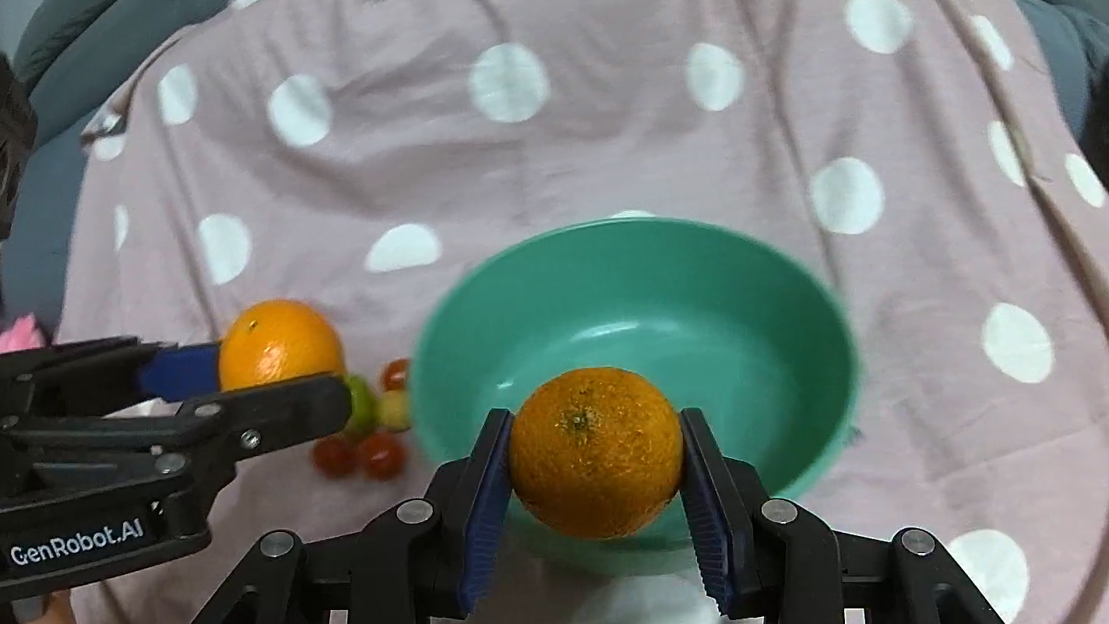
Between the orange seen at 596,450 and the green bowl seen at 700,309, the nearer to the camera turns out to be the orange.
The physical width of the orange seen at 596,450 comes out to 3.8 cm.
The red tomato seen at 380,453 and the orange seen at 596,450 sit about 19.8 cm from each other.
